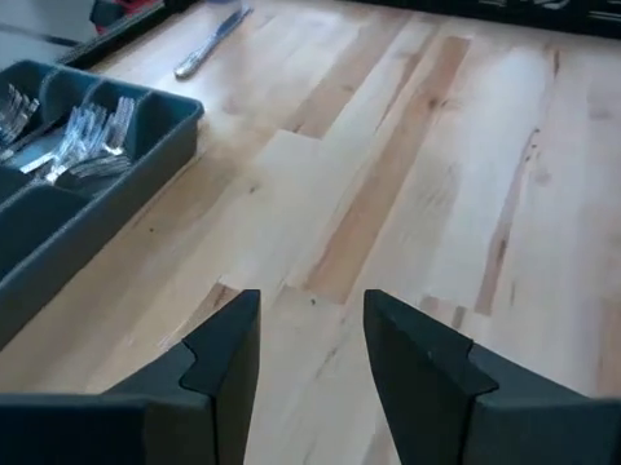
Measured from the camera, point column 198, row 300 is 0.279 m away.
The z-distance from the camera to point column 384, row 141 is 0.397 m.
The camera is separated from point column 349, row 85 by 0.462 m.
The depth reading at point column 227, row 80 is 0.473 m.
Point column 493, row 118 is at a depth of 0.422 m.
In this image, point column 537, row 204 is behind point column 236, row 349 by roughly 0.272 m.
